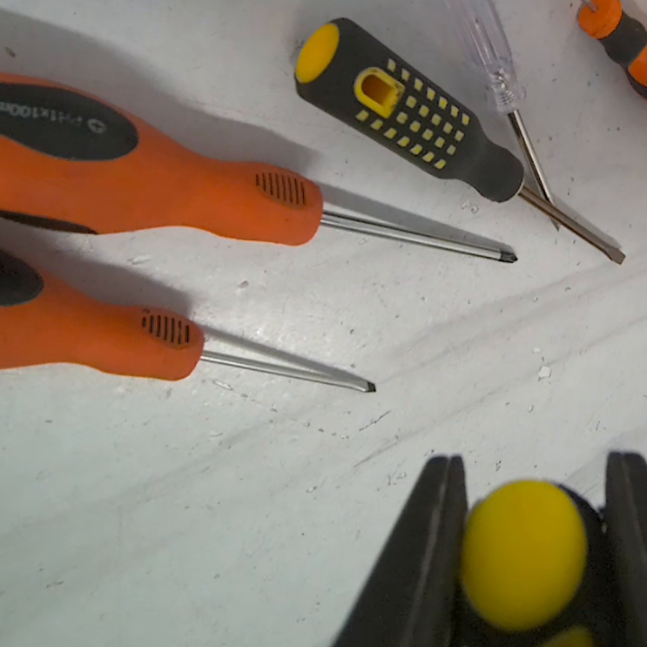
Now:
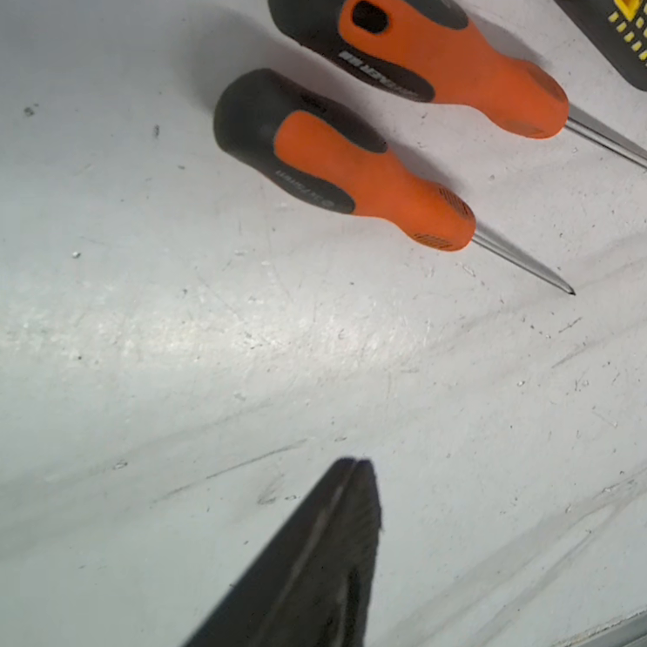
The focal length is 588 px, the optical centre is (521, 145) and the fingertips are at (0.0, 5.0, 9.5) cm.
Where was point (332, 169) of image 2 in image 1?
out of view
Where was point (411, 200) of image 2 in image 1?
[87, 341]
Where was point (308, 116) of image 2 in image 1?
out of view
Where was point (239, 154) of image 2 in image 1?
out of view
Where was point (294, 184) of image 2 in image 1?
out of view
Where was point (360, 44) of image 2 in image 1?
out of view
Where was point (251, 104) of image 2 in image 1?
out of view
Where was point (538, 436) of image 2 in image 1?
[342, 537]
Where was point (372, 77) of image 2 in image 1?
[1, 217]
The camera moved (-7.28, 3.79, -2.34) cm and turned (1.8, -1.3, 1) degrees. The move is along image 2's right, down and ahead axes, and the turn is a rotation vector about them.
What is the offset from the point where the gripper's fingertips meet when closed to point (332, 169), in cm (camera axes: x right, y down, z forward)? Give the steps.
In image 1: out of view, so can't triangulate
Depth ≈ 14.8 cm
Right of the camera = (x − centre x) × depth / focal length = (332 − 521) × 14.8 / 588 = -4.8 cm
Down from the camera = (y − centre y) × depth / focal length = (169 − 145) × 14.8 / 588 = 0.6 cm
From the fingertips = (right, down, depth) − fingertips = (-4.8, 0.6, 14.8) − (0.0, 5.0, 9.5) = (-4.8, -4.4, 5.3) cm
If I closed now, would that point be between the fingertips? no
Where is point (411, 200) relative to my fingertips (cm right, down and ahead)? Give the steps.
In image 1: (87, 341)
Lens distortion: small
Corrected for the turn = (87, 341) rotated by (-1.8, 1.3, -1) degrees = (106, 366)
Parallax in x = 106 − 411 = -305 px
Pixels from centre = 106 − 521 = -415 px
Depth = (focal length × move right − pixels from centre × move ahead) / parallax = (588 × (-7.28) − (-415) × (-2.34)) / (-305) = (-4280.64 − 971.1) / (-305) = -5251.74 / (-305) = 17.2 cm
Right of the camera = (x − centre x) × depth / focal length = (411 − 521) × 17.2 / 588 = -3.2 cm
Down from the camera = (y − centre y) × depth / focal length = (200 − 145) × 17.2 / 588 = 1.6 cm
From the fingertips = (right, down, depth) − fingertips = (-3.2, 1.6, 17.2) − (0.0, 5.0, 9.5) = (-3.2, -3.4, 7.7) cm
If I closed now, would that point be between the fingertips? no
